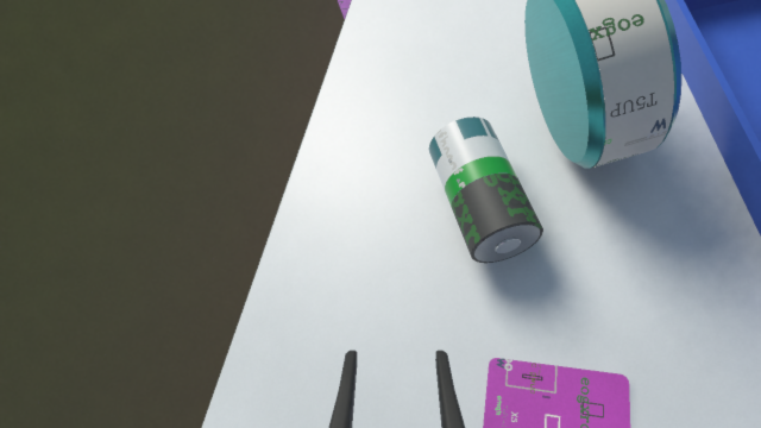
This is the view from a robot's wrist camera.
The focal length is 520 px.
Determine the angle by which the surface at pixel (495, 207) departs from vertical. 88 degrees
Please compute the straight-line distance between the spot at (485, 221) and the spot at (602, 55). 7.6 cm
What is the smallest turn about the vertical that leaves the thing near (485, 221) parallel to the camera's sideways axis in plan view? 75 degrees
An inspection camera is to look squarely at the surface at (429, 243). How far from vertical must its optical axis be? 0 degrees
